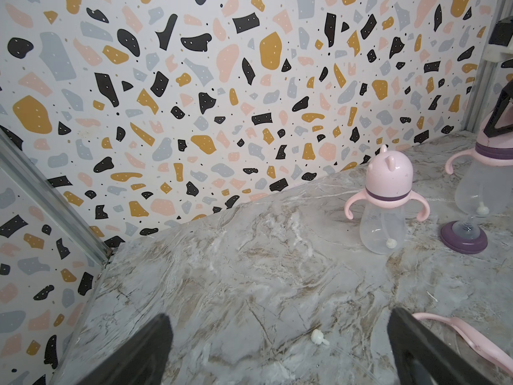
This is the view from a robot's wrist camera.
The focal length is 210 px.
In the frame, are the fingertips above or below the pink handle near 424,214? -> Below
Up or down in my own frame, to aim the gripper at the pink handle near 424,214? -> Down
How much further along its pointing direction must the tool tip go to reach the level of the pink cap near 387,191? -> 23.4 centimeters
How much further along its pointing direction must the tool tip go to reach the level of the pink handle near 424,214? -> 25.3 centimeters
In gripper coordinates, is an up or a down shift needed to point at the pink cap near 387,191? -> Down
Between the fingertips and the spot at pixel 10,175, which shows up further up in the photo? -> The spot at pixel 10,175
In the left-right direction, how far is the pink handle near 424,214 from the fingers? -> Right 25.2 centimeters
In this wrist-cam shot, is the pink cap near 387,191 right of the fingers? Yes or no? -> Yes
